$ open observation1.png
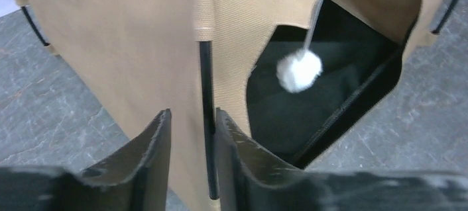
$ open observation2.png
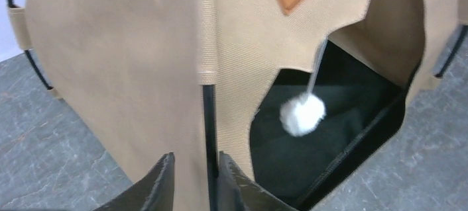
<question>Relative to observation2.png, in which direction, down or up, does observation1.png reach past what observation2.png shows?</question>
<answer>down</answer>
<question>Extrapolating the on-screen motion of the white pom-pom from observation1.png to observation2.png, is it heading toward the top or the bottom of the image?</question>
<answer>the bottom</answer>
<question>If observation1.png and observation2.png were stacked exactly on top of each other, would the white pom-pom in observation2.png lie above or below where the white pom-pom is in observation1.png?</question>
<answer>below</answer>
